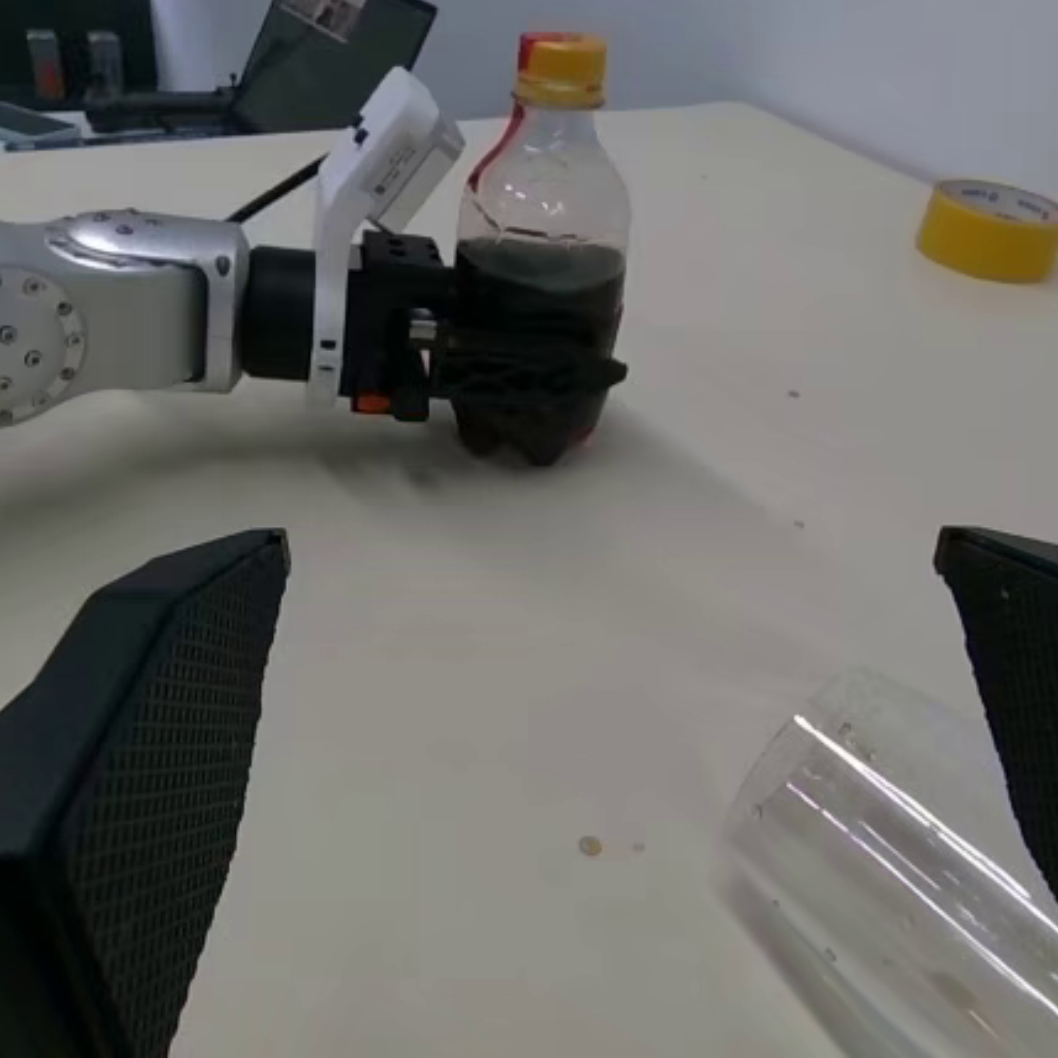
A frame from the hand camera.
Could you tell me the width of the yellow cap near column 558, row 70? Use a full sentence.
The width across the yellow cap near column 558, row 70 works out to 30 mm.
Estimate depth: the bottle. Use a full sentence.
The camera's distance to the bottle comes out to 343 mm.
